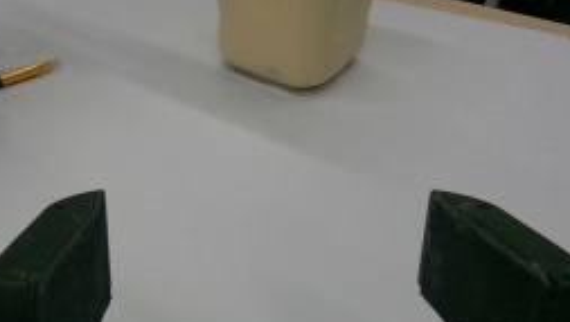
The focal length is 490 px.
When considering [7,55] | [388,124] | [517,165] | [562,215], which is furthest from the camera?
[7,55]

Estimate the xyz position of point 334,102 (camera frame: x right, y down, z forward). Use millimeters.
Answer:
(30, -36, 316)

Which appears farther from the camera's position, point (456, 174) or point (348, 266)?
point (456, 174)

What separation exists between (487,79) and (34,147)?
0.292 metres

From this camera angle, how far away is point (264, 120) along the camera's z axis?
0.965 feet

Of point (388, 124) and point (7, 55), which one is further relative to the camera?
point (7, 55)

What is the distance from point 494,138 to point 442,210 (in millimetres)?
216

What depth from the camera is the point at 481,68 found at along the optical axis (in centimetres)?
36.4

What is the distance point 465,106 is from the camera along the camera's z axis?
1.060 feet

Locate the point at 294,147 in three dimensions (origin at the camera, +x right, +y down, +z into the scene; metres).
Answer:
(0.004, -0.007, 0.276)

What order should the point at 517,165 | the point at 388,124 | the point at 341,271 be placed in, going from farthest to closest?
the point at 388,124 → the point at 517,165 → the point at 341,271

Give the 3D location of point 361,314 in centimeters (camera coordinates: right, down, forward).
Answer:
(3.0, 6.1, 19.5)

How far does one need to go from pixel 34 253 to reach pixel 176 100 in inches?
9.59

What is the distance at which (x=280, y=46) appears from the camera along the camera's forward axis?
299 millimetres

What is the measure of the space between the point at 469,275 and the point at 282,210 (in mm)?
149

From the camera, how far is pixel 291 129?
289 mm

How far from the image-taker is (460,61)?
0.370m

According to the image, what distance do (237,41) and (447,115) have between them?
137 mm

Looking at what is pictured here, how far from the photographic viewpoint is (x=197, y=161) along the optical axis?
260 millimetres

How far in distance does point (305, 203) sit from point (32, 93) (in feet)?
0.629

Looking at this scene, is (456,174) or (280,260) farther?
(456,174)

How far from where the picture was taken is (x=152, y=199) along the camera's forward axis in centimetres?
23.5

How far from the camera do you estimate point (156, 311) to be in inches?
7.29
